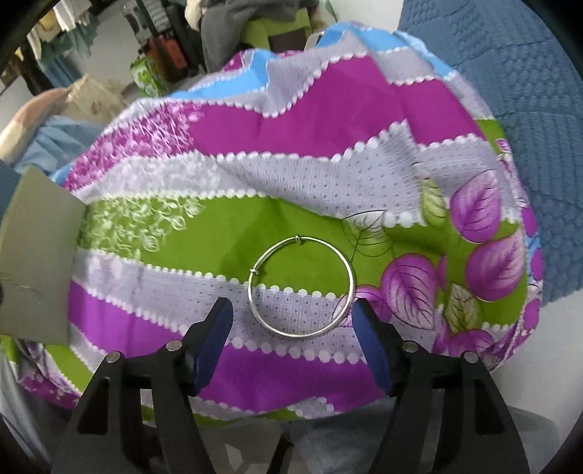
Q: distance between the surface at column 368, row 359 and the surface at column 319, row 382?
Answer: Around 4.5cm.
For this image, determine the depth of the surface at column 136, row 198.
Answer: It's 17.7cm away.
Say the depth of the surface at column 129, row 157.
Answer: 19.5cm or so.
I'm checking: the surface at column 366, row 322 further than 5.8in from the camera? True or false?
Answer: False
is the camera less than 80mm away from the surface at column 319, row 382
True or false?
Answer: False
